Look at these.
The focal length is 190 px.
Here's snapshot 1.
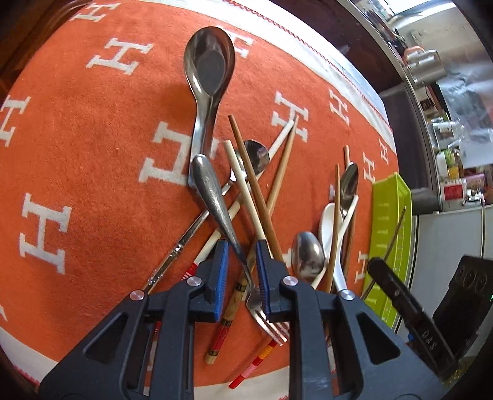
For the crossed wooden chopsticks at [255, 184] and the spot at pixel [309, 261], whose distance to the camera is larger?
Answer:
The spot at pixel [309, 261], I'd say.
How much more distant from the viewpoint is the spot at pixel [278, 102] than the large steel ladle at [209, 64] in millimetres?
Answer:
Around 52 mm deeper.
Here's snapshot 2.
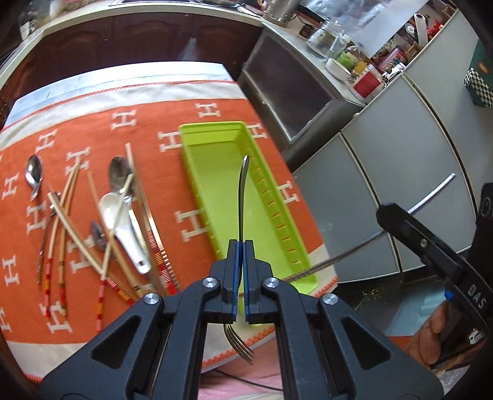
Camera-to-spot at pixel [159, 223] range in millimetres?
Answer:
Estimated at 242 mm.
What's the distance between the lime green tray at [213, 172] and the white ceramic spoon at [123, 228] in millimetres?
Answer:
Best guess: 164 mm.
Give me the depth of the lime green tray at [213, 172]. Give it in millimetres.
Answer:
307 mm from the camera.
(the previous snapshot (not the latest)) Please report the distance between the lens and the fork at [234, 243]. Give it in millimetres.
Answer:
Somewhere near 119 mm.
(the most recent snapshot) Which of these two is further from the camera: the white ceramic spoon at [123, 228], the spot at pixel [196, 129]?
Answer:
The spot at pixel [196, 129] is the farther one.
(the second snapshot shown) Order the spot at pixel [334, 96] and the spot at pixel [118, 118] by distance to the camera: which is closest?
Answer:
The spot at pixel [118, 118].
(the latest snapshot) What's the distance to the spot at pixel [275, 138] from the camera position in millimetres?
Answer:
Depth: 882 mm.
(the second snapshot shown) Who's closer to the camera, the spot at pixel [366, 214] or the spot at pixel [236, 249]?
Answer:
The spot at pixel [236, 249], it seems.
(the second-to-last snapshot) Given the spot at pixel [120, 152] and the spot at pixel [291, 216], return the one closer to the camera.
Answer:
The spot at pixel [120, 152] sits closer.
